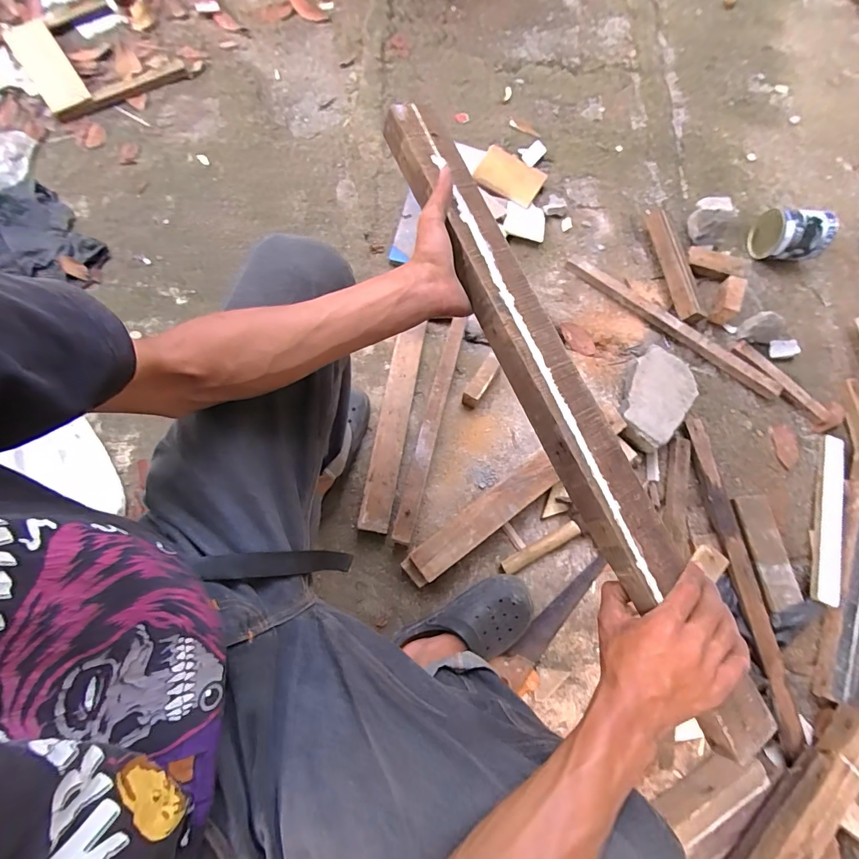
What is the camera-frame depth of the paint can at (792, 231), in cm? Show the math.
Opposite edges: (747, 235), (836, 234)
Actual size across the line of sight ~ 21.7 cm
Apparent size = sqrt((836 - 747)**2 + (235 - 234)**2) = 89 px
Focal length ~ 430 px
Depth = focal length * actual size / apparent size = 430 * 21.7 / 89 = 104.8 cm
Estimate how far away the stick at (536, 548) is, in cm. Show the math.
Opposite edges: (501, 571), (578, 525)
Actual size across the line of sight ~ 17.5 cm
Apparent size = sqrt((578 - 501)**2 + (571 - 525)**2) = 90 px
Depth = focal length * actual size / apparent size = 430 * 17.5 / 90 = 83.6 cm
